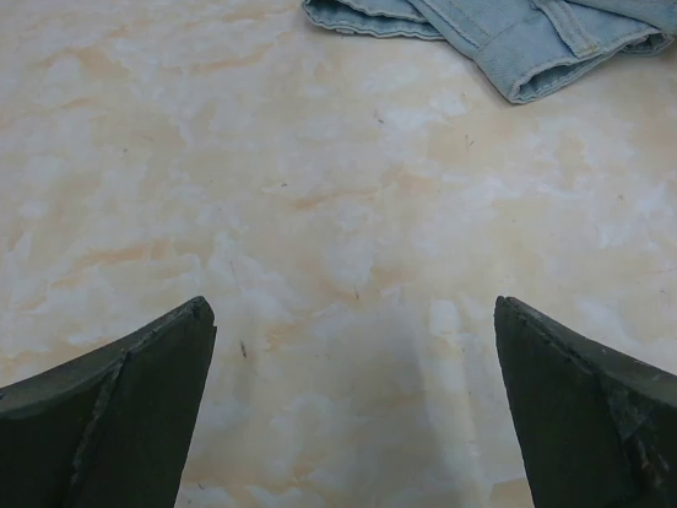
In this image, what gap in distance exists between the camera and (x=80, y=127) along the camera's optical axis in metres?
0.30

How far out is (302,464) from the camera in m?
0.19

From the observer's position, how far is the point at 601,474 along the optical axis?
83mm

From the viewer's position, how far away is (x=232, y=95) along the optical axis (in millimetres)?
300

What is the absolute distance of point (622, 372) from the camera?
8.6 centimetres

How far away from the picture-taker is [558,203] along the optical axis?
23.2cm

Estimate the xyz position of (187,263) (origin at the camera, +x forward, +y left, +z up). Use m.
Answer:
(0.240, 0.075, -0.005)

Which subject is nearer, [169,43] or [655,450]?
[655,450]

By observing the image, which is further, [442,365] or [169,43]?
[169,43]

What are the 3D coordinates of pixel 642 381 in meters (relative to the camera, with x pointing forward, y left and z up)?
(0.082, -0.053, -0.022)

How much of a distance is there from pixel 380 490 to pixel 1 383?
0.18 m

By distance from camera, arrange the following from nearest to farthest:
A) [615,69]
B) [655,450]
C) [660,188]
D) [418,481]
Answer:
[655,450] → [418,481] → [660,188] → [615,69]

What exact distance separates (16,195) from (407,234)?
0.23 metres

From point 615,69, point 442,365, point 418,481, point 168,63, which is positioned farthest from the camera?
point 168,63

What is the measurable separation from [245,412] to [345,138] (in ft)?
0.51

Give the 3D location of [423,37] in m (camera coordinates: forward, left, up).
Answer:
(0.301, -0.054, 0.138)

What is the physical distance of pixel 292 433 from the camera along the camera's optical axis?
193 millimetres

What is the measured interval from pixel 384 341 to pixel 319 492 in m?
0.06

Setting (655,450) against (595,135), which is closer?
(655,450)

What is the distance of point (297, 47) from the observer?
31.7 cm

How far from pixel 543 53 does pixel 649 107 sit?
0.07m

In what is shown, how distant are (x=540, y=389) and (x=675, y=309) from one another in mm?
130

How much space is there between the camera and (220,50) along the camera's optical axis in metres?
0.33
